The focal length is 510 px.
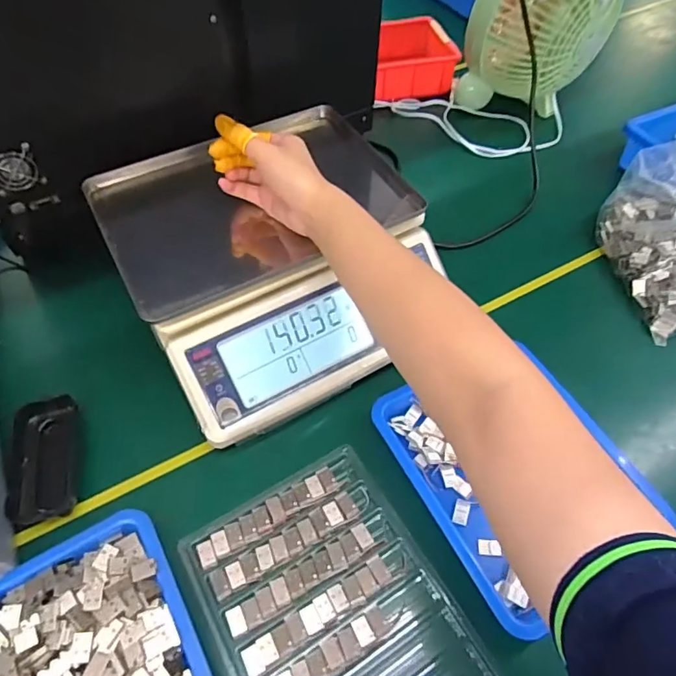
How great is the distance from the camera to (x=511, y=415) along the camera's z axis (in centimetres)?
27.4

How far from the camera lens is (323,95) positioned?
64.0 cm

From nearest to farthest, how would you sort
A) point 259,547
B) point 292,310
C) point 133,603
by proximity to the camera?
point 133,603 < point 259,547 < point 292,310

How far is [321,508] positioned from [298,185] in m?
0.270

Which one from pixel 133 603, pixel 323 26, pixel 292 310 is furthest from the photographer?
pixel 323 26

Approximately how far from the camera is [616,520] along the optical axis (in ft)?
0.719

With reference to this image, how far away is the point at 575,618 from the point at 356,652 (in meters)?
0.214

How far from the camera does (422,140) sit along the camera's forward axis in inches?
29.42

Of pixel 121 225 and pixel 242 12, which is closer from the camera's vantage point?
pixel 121 225

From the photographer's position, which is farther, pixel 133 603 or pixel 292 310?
pixel 292 310

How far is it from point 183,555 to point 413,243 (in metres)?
0.348

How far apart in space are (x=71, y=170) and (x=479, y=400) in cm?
50.3

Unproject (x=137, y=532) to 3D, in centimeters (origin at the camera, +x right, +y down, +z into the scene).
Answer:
(-15.9, 15.4, 39.9)

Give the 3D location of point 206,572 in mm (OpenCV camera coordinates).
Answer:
(-103, 184, 397)

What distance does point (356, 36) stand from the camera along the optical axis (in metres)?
0.609

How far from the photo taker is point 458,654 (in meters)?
0.370

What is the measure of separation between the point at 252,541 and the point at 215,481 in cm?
6.9

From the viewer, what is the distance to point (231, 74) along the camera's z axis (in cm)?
58.8

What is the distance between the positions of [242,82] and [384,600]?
0.564 metres

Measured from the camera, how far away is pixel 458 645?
373 mm

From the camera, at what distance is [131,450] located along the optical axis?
479mm

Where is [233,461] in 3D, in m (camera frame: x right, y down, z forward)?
(-0.095, 0.112, 0.459)

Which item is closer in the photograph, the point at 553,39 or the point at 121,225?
the point at 121,225
